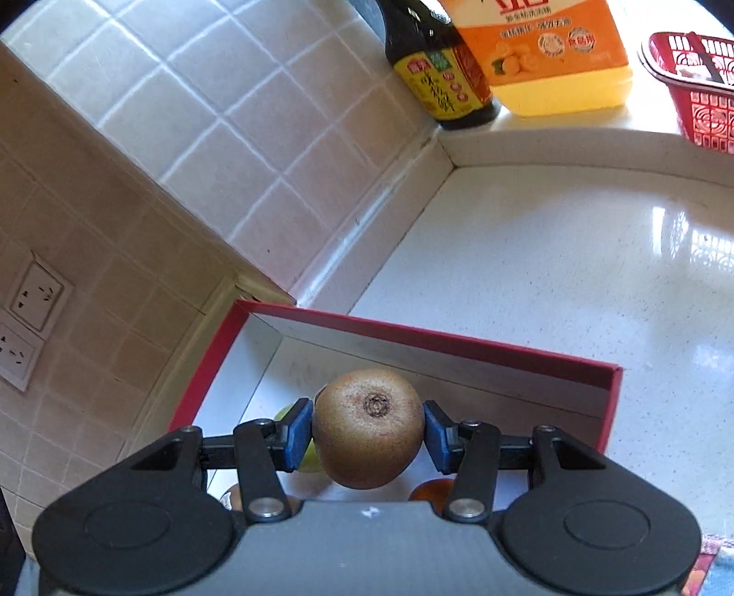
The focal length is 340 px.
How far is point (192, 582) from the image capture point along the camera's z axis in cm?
3.5

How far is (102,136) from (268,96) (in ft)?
0.457

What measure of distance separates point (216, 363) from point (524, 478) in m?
0.262

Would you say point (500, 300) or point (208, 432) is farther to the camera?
point (208, 432)

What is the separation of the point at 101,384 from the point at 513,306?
49.0 centimetres

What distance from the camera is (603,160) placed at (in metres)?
0.224

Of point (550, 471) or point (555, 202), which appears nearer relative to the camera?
point (550, 471)

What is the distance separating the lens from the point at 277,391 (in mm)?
299

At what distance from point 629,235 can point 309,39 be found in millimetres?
314

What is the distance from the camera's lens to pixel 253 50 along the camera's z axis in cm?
20.7

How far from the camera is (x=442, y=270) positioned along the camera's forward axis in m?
0.285

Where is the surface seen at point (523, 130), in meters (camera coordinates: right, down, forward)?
(0.143, -0.180, 0.256)

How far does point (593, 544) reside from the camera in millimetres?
40

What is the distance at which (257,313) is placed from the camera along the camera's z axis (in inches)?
11.60

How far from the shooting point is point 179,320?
16.28 inches

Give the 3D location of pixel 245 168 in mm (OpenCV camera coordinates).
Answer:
(-98, -125, 242)

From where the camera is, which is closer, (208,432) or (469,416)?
(469,416)

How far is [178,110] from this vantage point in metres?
0.193

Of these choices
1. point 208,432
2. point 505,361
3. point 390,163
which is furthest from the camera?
point 390,163

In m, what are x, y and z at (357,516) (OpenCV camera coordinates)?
(-0.002, 0.034, 0.055)

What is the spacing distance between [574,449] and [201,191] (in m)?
0.273

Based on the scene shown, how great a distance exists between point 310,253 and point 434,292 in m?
0.114

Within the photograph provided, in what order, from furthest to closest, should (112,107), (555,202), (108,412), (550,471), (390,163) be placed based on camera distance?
(108,412), (390,163), (555,202), (112,107), (550,471)
